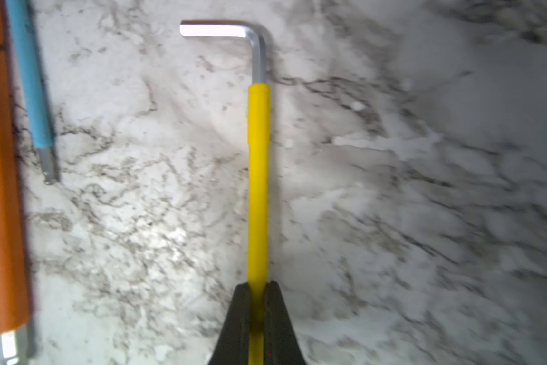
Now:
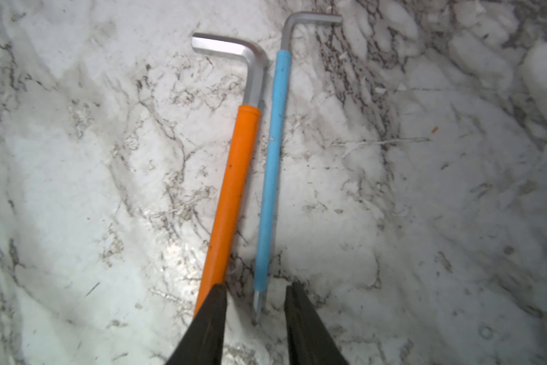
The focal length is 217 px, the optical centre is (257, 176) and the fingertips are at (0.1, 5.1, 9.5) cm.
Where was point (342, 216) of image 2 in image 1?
[106, 53]
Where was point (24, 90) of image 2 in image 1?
out of view
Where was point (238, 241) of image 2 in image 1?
[19, 114]
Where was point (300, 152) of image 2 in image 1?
[52, 4]
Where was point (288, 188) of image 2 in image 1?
[50, 44]
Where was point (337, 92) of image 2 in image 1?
out of view
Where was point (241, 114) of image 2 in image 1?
out of view
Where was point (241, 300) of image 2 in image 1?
[38, 167]
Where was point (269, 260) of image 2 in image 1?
[50, 121]
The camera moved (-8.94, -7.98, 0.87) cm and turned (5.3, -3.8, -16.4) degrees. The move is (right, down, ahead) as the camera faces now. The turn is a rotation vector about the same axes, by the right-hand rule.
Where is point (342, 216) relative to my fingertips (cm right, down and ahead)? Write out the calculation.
Match in image 1: (106, 53)
Lens distortion: small
Without the rotation = (106, 53) rotated by (-5.3, 3.8, 16.4) degrees = (167, 50)
Disparity in x = 167 − 342 = -175 px
Pixels from centre = 167 − 257 = -90 px
Depth = (focal length × move right − pixels from centre × move ahead) / disparity = (217 × (-8.94) − (-90) × 0.87) / (-175) = (-1939.98 − (-78.3)) / (-175) = -1861.68 / (-175) = 10.6 cm
Right of the camera ≈ 4.2 cm
Down from the camera ≈ 1.8 cm
Offset = (right, down, depth) − fingertips = (4.2, 1.8, 10.6) − (0.1, 5.1, 9.5) = (4.1, -3.3, 1.1) cm
Between the fingers? no
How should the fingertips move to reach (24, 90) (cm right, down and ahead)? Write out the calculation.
Match in image 1: out of view, so can't triangulate
Estimated depth ≈ 12.9 cm
Right of the camera ≈ -13.9 cm
Down from the camera ≈ -4.8 cm
Offset = (right, down, depth) − fingertips = (-13.9, -4.8, 12.9) − (0.1, 5.1, 9.5) = (-14.0, -9.9, 3.4) cm
Between the fingers? no
